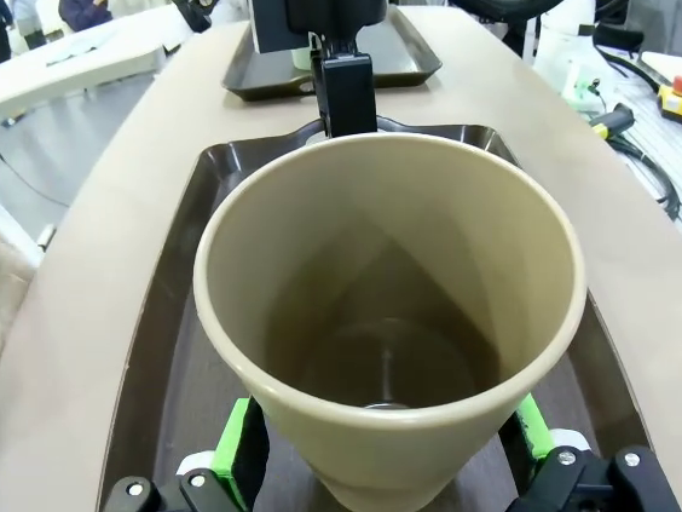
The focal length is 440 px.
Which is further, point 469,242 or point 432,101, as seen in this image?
point 432,101

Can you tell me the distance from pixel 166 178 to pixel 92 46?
0.931 m

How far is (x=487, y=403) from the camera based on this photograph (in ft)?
0.215

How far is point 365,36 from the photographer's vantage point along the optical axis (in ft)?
2.260

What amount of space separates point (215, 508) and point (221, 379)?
17.9 centimetres

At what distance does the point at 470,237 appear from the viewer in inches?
4.90

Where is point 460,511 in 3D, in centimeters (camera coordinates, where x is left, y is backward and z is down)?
(-5.8, -18.8, 12.8)

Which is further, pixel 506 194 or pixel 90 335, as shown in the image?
pixel 90 335

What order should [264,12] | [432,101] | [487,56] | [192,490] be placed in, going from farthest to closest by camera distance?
[487,56]
[432,101]
[264,12]
[192,490]

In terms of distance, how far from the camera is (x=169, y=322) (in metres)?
0.277

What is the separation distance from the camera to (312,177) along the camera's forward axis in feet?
0.397

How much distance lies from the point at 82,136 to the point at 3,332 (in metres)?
2.833

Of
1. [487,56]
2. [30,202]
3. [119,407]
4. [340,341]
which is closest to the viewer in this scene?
[340,341]

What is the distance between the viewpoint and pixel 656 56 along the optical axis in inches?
35.17

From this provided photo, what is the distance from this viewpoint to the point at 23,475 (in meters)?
0.204

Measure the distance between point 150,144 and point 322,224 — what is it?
0.428 metres

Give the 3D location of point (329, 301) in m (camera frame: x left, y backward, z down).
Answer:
(0.004, -0.152, 0.016)

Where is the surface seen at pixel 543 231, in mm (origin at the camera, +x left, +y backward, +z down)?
(-48, -97, -6)

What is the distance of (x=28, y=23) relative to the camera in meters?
3.574

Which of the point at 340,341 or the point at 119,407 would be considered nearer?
the point at 340,341

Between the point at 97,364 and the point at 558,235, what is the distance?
291 millimetres

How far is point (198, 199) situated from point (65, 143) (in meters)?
2.841

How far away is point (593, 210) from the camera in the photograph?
0.345 metres
